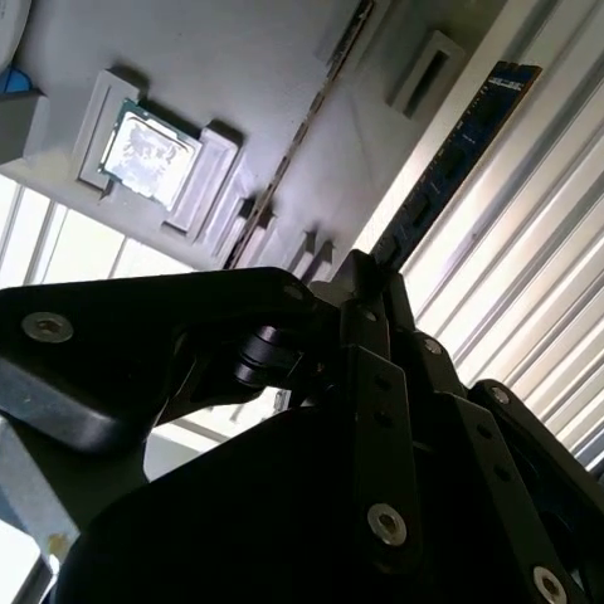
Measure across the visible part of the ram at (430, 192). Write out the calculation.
True size ≈ 6.4 cm
Edge pixels: (381, 263), (520, 65)
Apparent size = √((520 - 381)² + (263 - 65)²) = 242 px
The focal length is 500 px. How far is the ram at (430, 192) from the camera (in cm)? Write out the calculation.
Depth = focal length · true size / apparent size = 500 · 6.4 / 242 = 13.2 cm
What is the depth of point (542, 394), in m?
0.322
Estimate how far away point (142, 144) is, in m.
0.224
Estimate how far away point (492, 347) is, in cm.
30.4
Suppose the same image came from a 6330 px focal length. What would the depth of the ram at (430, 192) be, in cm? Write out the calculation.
Depth = focal length · true size / apparent size = 6330 · 6.4 / 242 = 167.4 cm
